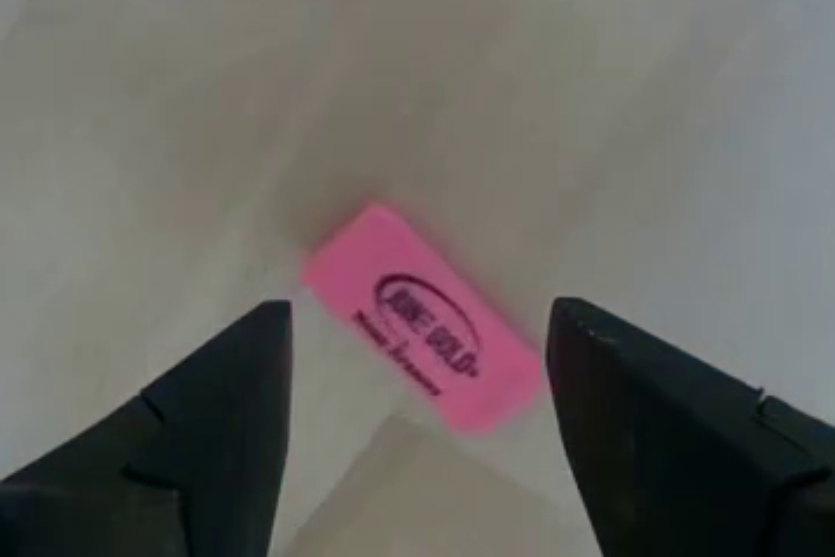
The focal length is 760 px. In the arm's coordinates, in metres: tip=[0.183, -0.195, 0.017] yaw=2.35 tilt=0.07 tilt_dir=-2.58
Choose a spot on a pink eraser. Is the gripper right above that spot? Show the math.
Pink eraser: pixel (422, 347)
Spot straight below the gripper: (398, 280)
Offset right in the picture ≈ 0.004 m
Offset up in the picture ≈ -0.011 m
Picture right, in the arm's axes = (cos(yaw), sin(yaw)) = (cos(2.35), sin(2.35)) = (-0.703, 0.711)
Picture up, in the arm's axes = (-sin(yaw), cos(yaw)) = (-0.711, -0.703)
Move = offset right · picture right + offset up · picture up = 0.004 · (-0.703, 0.711) + (-0.011) · (-0.711, -0.703) = (0.005, 0.011) m
New position = tip + move = (0.183, -0.195) + (0.005, 0.011) = (0.188, -0.184) m
Distance to move = √(0.005² + 0.011²) = 0.012 m
Lined up (within 0.02 m)? 0.012 < 0.02, so yes
